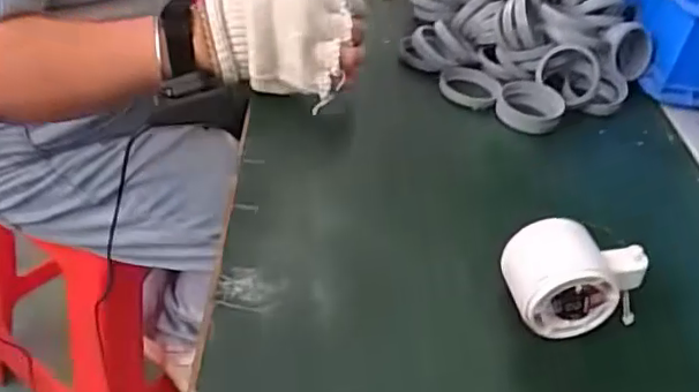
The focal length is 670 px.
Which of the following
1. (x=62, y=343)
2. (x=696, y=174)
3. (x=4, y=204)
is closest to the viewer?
(x=696, y=174)

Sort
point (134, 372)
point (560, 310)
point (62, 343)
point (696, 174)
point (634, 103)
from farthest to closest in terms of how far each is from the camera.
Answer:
point (62, 343) → point (134, 372) → point (634, 103) → point (696, 174) → point (560, 310)

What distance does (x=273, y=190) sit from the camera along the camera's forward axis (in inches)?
19.10

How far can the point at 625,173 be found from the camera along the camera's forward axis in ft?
1.883

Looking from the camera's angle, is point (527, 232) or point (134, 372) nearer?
point (527, 232)

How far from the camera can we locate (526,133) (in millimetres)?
605

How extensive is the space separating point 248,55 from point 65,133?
257 millimetres

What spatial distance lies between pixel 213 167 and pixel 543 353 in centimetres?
41.9

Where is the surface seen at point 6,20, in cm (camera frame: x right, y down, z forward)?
(-25.1, -12.9, 49.1)

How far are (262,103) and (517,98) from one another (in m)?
0.240

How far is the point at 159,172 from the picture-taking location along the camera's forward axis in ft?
2.348

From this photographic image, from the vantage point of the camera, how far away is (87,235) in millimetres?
750

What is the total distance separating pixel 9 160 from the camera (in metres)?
0.691

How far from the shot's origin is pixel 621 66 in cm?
68.4

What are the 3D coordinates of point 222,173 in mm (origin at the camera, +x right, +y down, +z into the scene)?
(-137, -24, 723)

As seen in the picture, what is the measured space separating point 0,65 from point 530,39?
0.485 meters

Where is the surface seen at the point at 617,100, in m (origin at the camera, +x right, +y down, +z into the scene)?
(0.264, -0.094, 0.660)

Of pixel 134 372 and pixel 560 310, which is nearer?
pixel 560 310

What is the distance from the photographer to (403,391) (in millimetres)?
457

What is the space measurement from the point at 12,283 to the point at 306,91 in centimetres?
90.9

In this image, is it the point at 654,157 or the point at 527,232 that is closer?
the point at 527,232

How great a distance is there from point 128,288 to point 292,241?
0.590 m

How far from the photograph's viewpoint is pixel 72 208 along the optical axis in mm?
719
